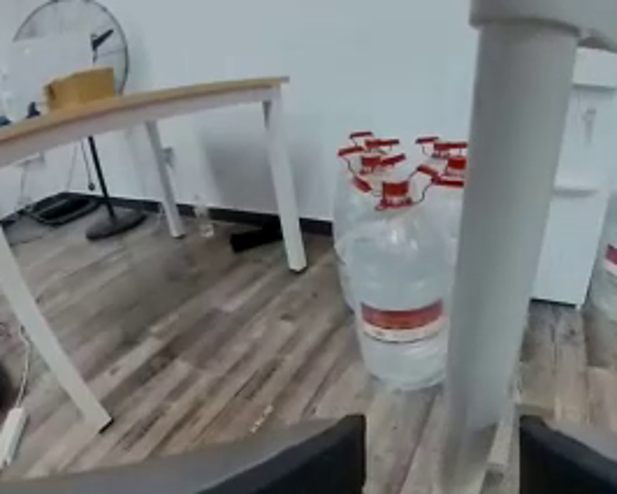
Using depth, how far is the point at (x=532, y=307) from the point at (x=286, y=110) in m?
1.3
Not the pixel distance, the real one: how far is the wooden floor at (x=193, y=342) from the point at (x=404, y=432) in m?
0.7
Depth to the wooden floor at (x=193, y=342), please. Give it in m.
1.2
What's the depth of the point at (x=154, y=277) in this frame in m?
1.7
